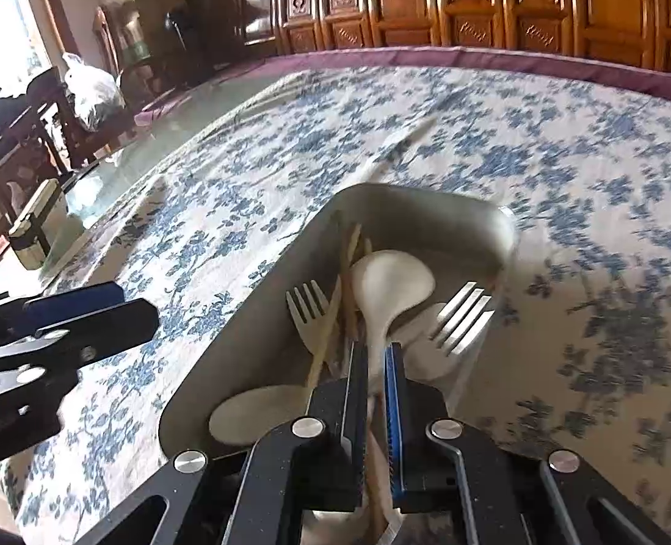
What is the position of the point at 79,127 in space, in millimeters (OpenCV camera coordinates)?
(-1085, -581, 1216)

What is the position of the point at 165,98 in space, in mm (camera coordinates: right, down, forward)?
(-750, -730, 1374)

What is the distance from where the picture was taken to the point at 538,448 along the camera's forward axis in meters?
0.155

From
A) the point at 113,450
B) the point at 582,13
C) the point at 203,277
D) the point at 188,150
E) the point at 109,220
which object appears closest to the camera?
the point at 113,450

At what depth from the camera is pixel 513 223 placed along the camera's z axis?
190 millimetres

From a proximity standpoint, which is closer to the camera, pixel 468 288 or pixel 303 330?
pixel 468 288

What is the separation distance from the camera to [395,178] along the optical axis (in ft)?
1.128

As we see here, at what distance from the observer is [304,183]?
37.7cm

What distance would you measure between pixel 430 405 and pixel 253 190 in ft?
1.119

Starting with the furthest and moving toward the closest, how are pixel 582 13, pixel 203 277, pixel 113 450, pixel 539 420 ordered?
pixel 582 13 > pixel 203 277 > pixel 113 450 > pixel 539 420

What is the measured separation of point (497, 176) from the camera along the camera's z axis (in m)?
0.312

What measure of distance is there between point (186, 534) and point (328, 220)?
0.689ft

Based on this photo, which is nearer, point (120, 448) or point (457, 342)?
point (457, 342)

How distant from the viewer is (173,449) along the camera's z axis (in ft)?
0.503

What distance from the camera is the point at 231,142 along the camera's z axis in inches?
20.36

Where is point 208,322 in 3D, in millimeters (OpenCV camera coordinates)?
(-98, 38, 276)

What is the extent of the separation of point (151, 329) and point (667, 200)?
394mm

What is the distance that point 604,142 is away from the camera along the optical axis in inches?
12.32

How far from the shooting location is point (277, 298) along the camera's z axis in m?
0.221

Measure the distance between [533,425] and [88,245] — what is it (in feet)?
1.699

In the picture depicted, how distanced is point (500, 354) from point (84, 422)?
0.307 m

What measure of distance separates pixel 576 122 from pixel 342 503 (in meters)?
0.454
